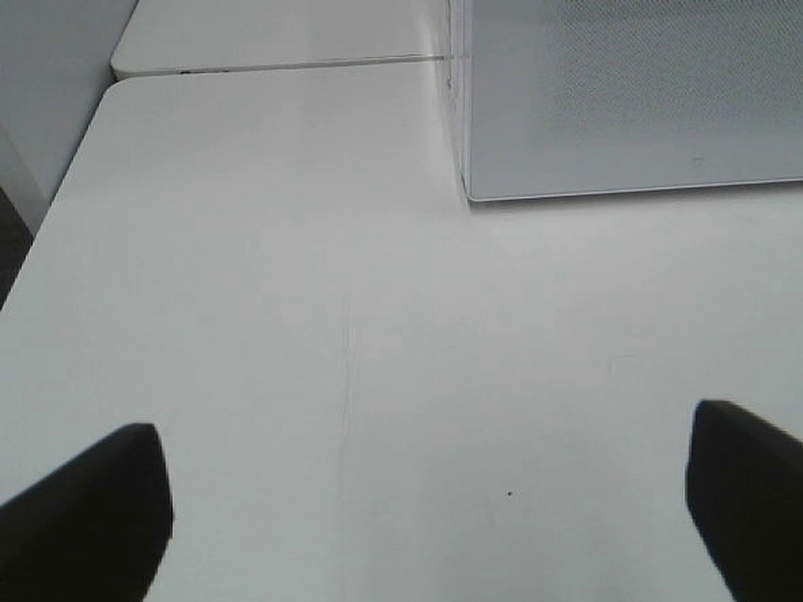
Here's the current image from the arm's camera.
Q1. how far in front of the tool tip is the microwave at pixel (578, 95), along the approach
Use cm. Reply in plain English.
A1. The remaining forward travel before the fingers are even with the microwave at pixel (578, 95) is 37.5 cm.

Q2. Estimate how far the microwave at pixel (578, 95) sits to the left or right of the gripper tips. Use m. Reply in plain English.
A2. With respect to the gripper tips, the lateral displacement of the microwave at pixel (578, 95) is 0.105 m to the right.

